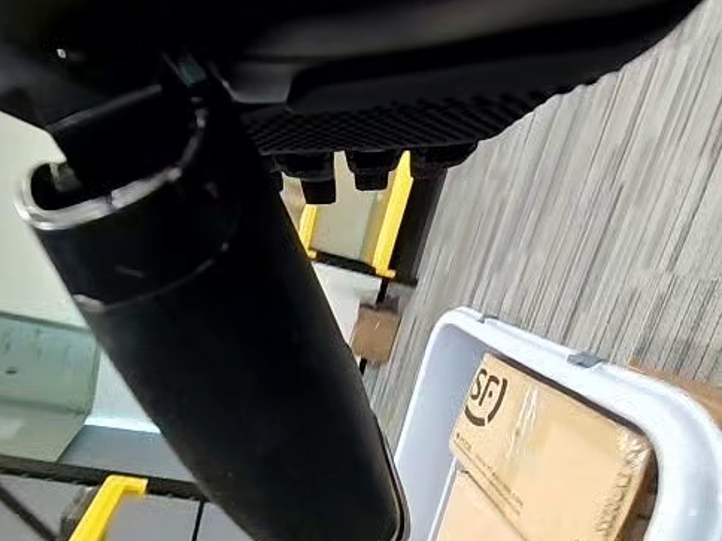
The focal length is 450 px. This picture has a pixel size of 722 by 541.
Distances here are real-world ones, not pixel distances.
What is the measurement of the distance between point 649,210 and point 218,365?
1.133 m

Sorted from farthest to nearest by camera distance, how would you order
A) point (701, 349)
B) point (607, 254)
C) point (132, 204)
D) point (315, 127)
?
point (607, 254) > point (701, 349) > point (315, 127) > point (132, 204)

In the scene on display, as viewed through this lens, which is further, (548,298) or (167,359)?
(548,298)

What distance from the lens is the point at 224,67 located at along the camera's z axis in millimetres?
53

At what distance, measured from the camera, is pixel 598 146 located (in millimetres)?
1223

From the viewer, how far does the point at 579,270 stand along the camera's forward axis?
1154 millimetres

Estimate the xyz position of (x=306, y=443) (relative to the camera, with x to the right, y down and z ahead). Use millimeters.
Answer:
(-9, 28, 70)

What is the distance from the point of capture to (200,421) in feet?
0.208

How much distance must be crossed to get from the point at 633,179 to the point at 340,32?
1.198 metres

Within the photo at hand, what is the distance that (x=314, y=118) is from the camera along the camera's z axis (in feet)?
0.217

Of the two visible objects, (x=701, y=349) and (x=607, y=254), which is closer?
(x=701, y=349)

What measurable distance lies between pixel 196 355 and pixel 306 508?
0.037 m

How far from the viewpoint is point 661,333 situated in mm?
887

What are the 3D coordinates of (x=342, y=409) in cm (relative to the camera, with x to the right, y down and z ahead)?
(-0.3, 2.3, 7.4)

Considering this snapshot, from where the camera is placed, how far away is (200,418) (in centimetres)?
6.3

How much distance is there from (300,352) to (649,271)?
3.488ft

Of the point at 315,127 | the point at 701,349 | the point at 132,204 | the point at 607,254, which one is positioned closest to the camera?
the point at 132,204

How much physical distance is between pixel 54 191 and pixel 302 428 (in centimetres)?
4.7

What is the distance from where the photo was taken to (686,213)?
3.002 feet

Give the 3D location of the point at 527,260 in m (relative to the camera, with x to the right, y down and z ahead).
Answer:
(0.484, -0.028, 1.384)

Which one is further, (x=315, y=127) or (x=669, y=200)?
(x=669, y=200)

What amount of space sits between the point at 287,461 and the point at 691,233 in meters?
1.031

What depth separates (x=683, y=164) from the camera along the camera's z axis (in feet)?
3.140
